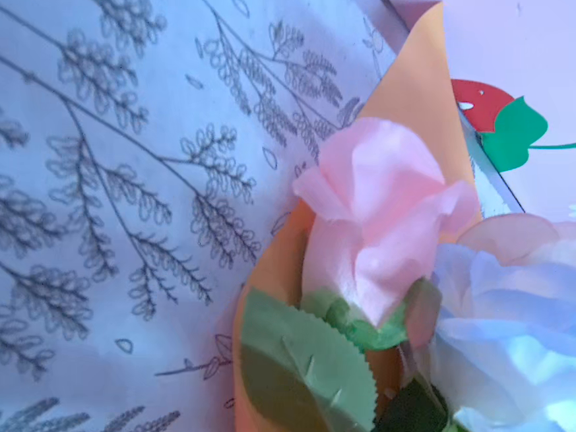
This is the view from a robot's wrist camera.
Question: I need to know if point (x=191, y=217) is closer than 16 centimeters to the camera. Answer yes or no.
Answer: Yes.

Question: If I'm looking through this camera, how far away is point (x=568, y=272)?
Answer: Somewhere near 11.6 centimeters.

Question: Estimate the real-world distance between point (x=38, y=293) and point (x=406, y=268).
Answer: approx 8.0 centimeters

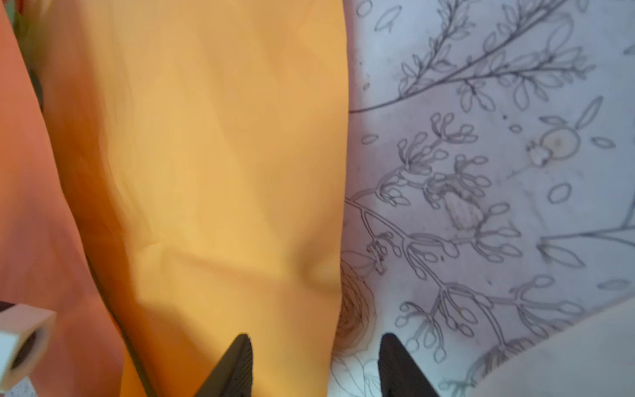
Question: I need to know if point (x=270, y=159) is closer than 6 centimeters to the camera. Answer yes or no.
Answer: No.

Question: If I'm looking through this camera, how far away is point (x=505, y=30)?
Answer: Somewhere near 9.0 centimeters.

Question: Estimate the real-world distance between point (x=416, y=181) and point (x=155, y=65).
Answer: approx 15.9 centimeters

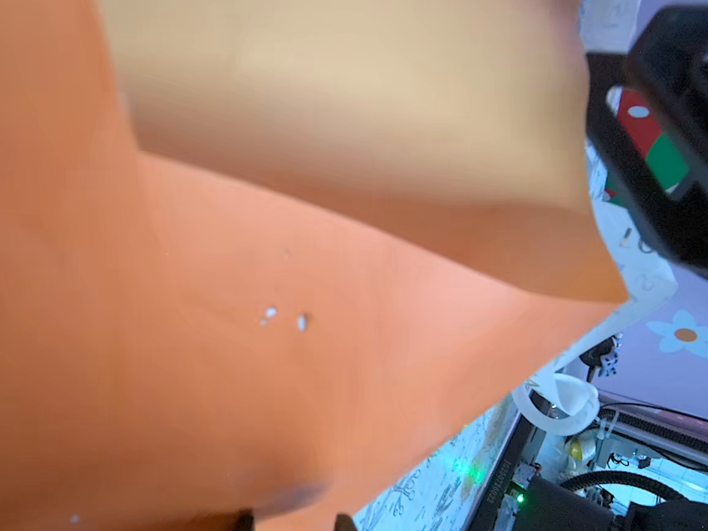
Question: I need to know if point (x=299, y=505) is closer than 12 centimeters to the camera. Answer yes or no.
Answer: Yes.

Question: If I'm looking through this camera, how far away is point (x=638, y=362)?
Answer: Somewhere near 55.7 centimeters.

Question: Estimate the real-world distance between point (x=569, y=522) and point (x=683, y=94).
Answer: approx 25.0 centimeters

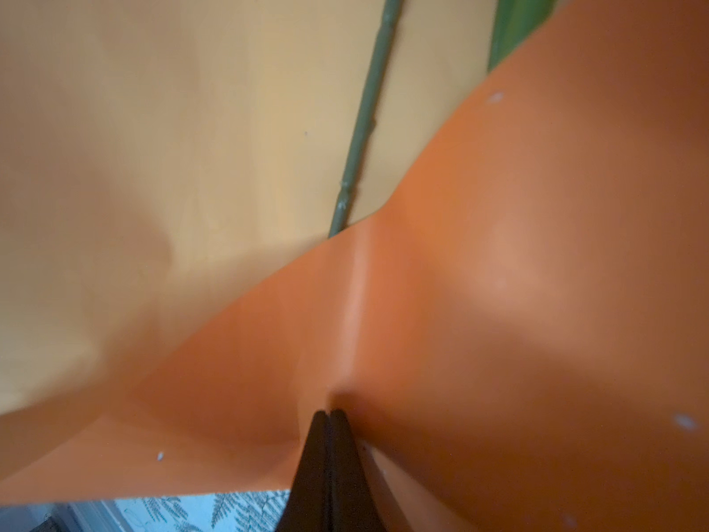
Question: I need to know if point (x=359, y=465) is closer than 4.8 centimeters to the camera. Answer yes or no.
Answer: No.

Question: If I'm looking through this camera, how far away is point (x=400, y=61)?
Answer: Somewhere near 6.9 centimeters.

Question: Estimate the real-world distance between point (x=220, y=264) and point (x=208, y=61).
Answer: approx 5.8 centimeters

